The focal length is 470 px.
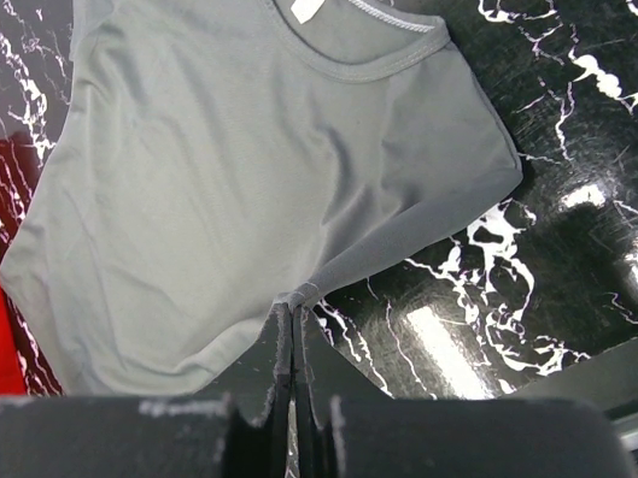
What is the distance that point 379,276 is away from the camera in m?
0.335

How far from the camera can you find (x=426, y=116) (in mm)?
308

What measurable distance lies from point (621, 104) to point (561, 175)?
44 mm

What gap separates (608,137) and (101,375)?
53.2 cm

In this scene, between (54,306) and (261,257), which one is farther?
(54,306)

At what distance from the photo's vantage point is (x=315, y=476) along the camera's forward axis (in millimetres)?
52

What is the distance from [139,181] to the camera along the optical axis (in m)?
0.461

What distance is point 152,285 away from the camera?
0.467 meters

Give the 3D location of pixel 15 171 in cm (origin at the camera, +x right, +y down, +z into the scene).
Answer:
(-39.2, -8.7, 59.0)

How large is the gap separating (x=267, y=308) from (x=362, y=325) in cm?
8.8

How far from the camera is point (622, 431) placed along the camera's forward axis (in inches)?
10.53

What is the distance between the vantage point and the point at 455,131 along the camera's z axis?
0.299m

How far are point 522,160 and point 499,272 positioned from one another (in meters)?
0.068

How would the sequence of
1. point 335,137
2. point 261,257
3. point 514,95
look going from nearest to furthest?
point 514,95, point 335,137, point 261,257

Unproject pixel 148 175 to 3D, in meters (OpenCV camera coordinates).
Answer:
(-0.165, -0.062, 0.453)

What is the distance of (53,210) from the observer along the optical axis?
1.771 feet

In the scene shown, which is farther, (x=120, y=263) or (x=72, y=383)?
(x=72, y=383)

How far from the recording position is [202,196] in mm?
418

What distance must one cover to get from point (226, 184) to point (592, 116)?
0.268 meters

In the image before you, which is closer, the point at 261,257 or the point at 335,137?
the point at 335,137

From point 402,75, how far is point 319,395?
10.84 inches

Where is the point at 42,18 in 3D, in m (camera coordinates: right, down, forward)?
(-0.313, -0.250, 0.524)

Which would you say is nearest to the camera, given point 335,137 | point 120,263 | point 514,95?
point 514,95
